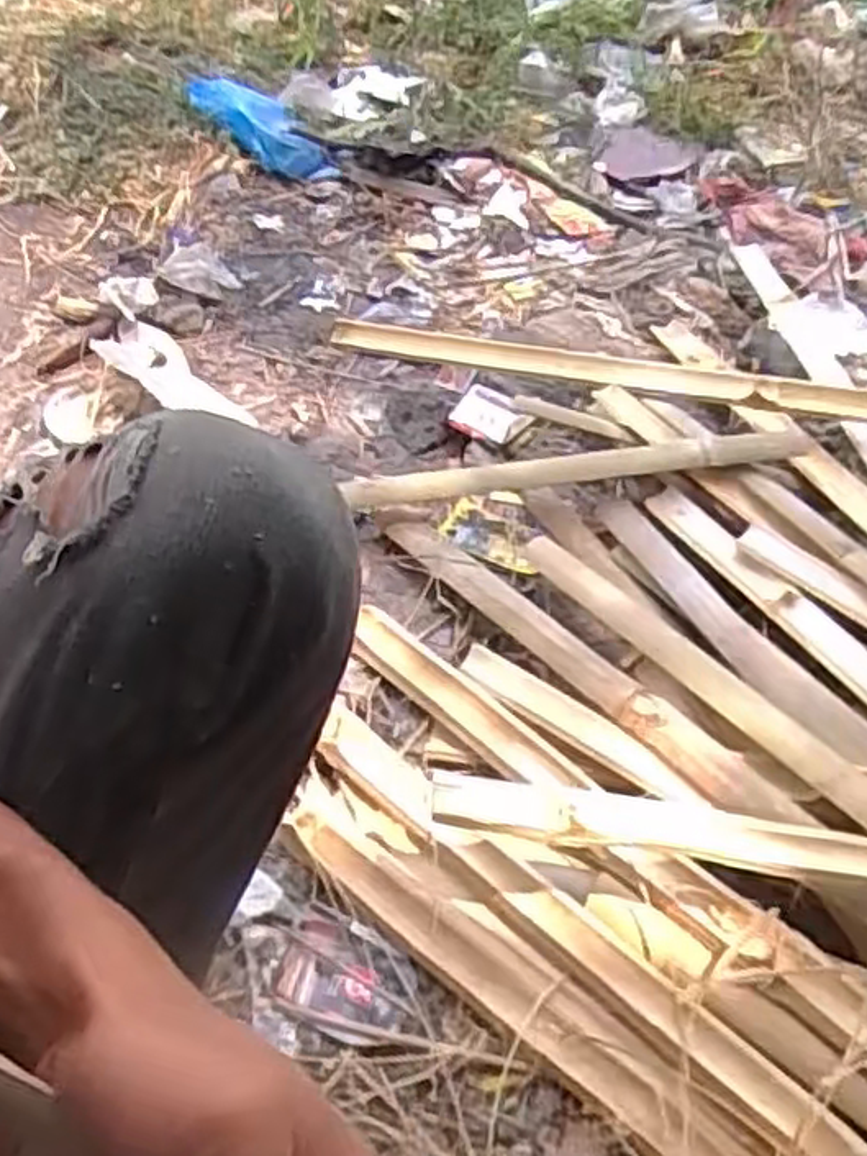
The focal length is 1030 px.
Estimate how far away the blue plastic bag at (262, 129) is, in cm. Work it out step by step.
Endpoints: (202, 77), (321, 177)
Actual size ≈ 21.5 cm
Size in pixels = sqrt((321 - 202)^2 + (177 - 77)^2) = 155 px
Distance from the camera = focal length * actual size / size in pixels = 1030 * 21.5 / 155 = 142.9 cm
